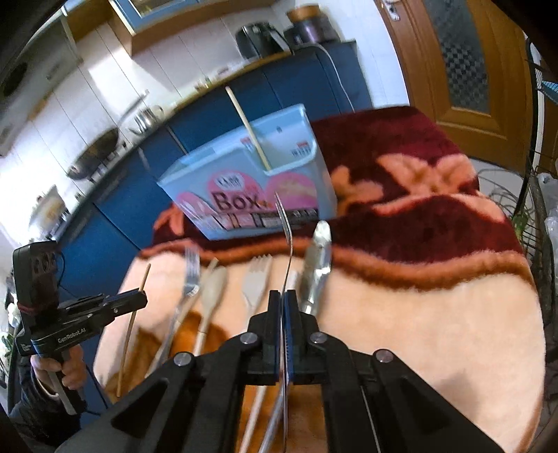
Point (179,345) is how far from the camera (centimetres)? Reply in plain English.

It's about 19.2 centimeters away.

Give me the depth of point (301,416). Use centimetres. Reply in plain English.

The depth is 10.7 centimeters.

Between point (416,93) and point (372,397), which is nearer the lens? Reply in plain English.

The nearer one is point (372,397).

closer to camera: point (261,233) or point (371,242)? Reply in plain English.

That's point (371,242).

